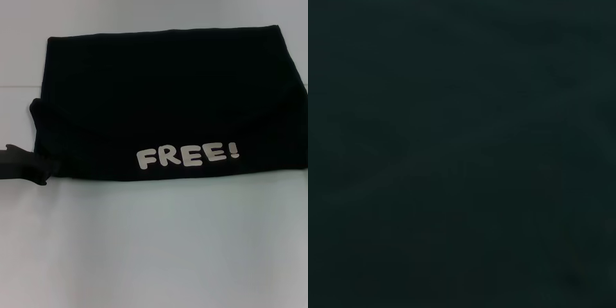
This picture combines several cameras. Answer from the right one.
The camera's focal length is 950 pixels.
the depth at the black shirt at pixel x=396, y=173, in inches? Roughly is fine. Roughly 13 inches.
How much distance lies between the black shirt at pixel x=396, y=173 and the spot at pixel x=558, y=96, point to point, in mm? Roughly 80 millimeters.
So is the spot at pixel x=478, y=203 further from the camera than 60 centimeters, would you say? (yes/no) No.
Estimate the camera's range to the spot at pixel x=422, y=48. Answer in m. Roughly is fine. Roughly 0.39 meters.
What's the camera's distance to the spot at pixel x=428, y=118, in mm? Roughly 354 millimeters.
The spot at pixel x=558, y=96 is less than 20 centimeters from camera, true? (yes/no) No.
